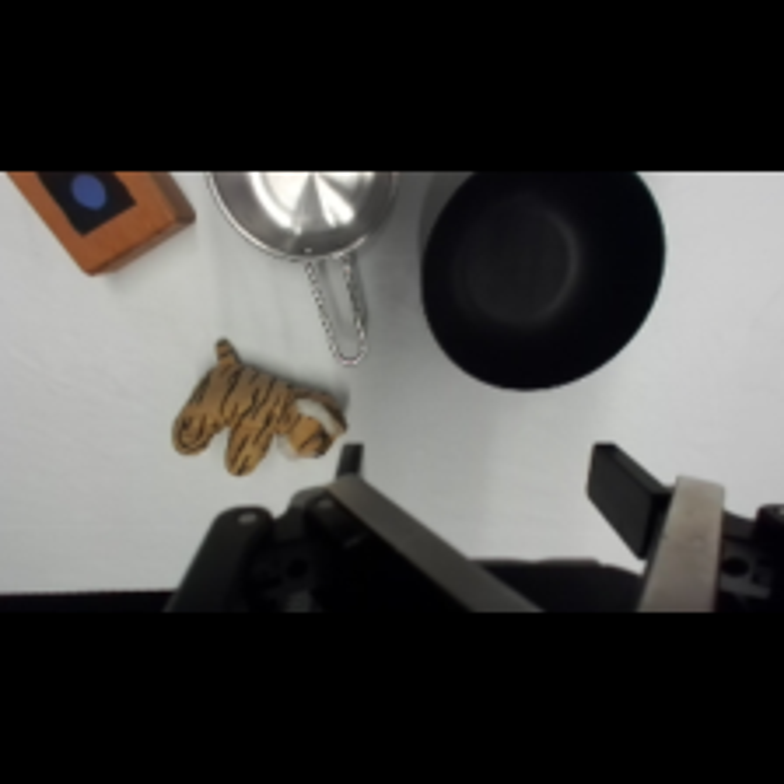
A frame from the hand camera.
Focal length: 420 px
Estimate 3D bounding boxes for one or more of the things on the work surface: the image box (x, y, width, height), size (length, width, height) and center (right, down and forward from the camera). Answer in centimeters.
1. tiger plush toy: [175, 340, 171, 136]; [12.6, 8.1, 6.6]; [-10.9, 2.2, 37.4] cm
2. black bowl: [424, 172, 241, 216]; [16.9, 16.3, 6.3]; [11.1, -8.9, 34.1] cm

